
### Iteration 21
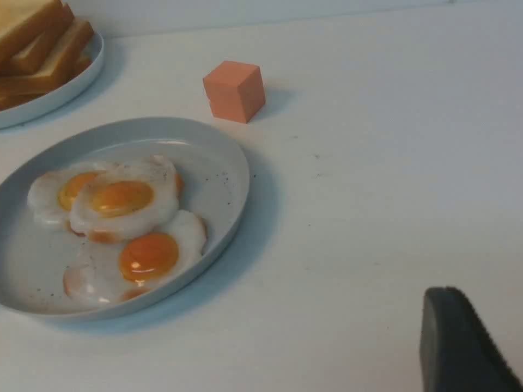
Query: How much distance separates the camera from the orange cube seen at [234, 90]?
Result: 0.397 m.
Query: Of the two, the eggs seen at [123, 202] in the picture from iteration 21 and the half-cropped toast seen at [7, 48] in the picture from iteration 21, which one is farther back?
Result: The half-cropped toast.

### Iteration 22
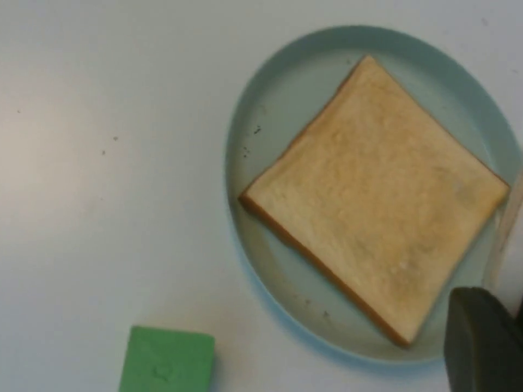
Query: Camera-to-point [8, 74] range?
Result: 0.255 m.
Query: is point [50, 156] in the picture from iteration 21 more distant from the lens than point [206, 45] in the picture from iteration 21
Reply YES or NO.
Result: NO.
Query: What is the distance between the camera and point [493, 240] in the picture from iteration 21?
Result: 0.286 m.
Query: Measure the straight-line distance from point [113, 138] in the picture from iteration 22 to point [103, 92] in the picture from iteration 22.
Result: 0.025 m.
